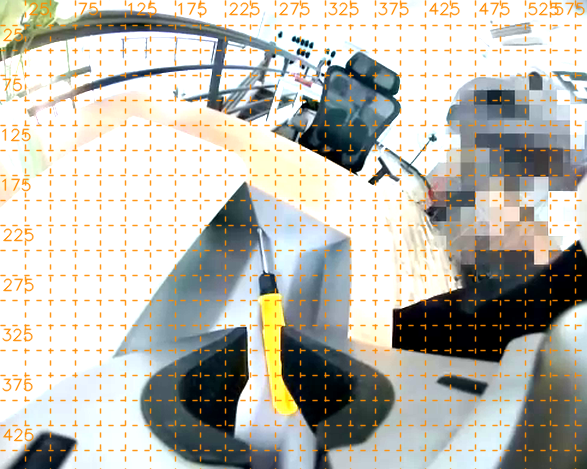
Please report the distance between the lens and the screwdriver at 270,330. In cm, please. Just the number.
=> 13.8
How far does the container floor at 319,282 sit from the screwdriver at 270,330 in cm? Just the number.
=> 7.4
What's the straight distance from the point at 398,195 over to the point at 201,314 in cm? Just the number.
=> 323.5
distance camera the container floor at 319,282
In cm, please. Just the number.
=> 18.8
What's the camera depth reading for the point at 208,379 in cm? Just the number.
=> 6.0
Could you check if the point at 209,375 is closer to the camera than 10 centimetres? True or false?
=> true
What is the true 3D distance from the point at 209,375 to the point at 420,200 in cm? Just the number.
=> 401.0
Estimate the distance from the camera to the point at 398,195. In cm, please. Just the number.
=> 275.5
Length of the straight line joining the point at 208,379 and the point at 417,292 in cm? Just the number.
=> 198.2
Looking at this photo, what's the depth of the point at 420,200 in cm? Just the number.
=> 316.3
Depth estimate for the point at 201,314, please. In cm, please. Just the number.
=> 12.6
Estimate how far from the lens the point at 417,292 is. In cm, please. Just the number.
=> 154.9
